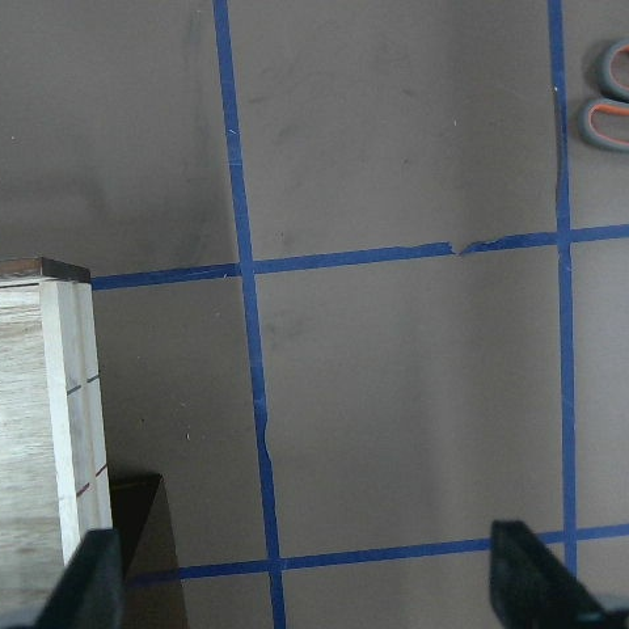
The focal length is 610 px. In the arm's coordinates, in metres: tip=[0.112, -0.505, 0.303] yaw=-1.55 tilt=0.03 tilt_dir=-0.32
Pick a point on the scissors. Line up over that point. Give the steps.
Scissors: pixel (627, 101)
Where the gripper would land: (270, 361)
Gap right in the image ≈ 0.261 m
Gap up in the image ≈ 0.187 m
Image right, in the arm's axes = (cos(yaw), sin(yaw)) = (cos(-1.55), sin(-1.55)) = (0.021, -1.000)
Image up, in the arm's axes = (-sin(yaw), cos(yaw)) = (1.000, 0.021)
Move = gap right × image right + gap up × image up = 0.261 × (0.021, -1.000) + 0.187 × (1.000, 0.021) = (0.192, -0.257) m
New position = tip + move = (0.112, -0.505) + (0.192, -0.257) = (0.304, -0.762) m
Distance to move = √(0.192² + (-0.257)²) = 0.321 m
Lined up before moving (within 0.02 m)? 0.321 ≥ 0.02, so no
